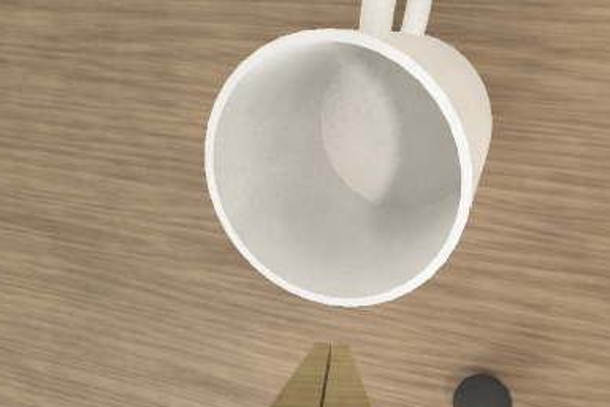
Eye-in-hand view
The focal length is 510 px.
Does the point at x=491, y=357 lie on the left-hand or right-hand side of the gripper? right
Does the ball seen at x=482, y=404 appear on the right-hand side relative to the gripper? yes
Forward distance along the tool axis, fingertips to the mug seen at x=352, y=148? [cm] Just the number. 16.5
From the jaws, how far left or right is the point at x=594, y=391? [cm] 12.9 right
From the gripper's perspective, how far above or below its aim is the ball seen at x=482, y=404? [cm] 12.1 down
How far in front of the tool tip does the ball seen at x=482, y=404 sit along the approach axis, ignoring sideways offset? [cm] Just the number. 10.9
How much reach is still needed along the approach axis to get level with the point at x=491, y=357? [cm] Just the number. 13.8
